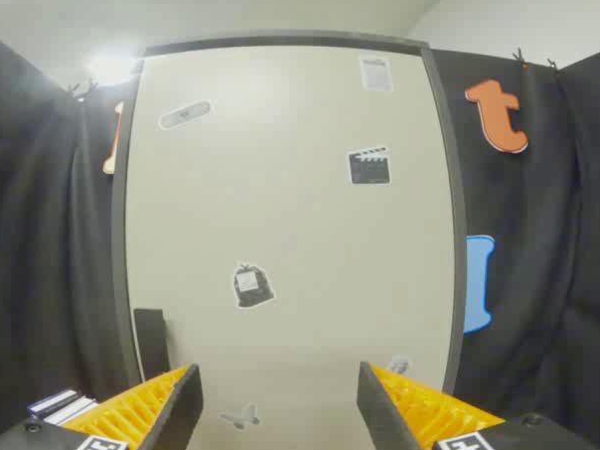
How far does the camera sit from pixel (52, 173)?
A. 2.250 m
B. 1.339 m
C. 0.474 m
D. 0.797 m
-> D
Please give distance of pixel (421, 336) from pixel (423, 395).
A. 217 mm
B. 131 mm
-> A
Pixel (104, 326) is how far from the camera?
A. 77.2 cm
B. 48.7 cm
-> A
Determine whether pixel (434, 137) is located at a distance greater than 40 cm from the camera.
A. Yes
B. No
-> B
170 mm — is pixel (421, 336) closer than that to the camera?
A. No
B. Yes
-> A
